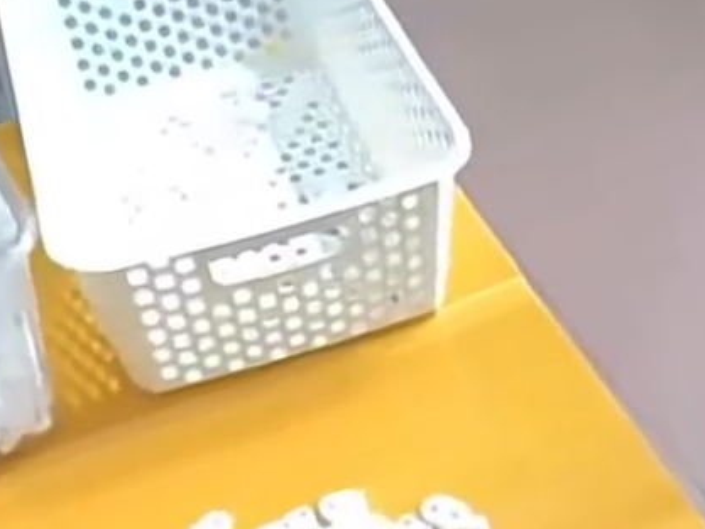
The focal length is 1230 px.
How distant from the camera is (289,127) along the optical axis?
809 mm

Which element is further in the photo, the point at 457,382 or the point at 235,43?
the point at 235,43

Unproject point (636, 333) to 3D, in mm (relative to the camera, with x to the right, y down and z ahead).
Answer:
(510, 124, 2172)

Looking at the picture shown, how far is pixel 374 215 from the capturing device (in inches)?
23.77

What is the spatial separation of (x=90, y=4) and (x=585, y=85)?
1454mm

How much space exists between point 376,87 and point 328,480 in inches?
11.97

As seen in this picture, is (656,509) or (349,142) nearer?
(656,509)

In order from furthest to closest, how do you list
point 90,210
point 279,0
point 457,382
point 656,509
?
point 279,0, point 90,210, point 457,382, point 656,509

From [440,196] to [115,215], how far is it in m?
0.235

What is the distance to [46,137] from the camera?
783mm

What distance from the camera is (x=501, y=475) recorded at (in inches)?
23.72

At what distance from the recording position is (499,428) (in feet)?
2.021

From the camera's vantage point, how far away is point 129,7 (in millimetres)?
806

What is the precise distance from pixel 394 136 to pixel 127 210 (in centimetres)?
17.3

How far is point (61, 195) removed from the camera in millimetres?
753

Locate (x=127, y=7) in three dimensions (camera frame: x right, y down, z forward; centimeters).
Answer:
(-14.4, -16.5, 80.6)

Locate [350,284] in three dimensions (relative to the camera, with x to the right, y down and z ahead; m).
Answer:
(0.000, 0.011, 0.627)

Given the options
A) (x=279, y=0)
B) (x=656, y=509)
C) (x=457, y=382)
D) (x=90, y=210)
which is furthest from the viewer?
(x=279, y=0)

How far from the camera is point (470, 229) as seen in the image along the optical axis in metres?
0.688

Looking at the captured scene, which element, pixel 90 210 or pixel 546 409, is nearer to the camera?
pixel 546 409

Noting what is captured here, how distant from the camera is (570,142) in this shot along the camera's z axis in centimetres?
218.2

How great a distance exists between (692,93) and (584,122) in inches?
9.90

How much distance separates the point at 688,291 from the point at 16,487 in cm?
160.2
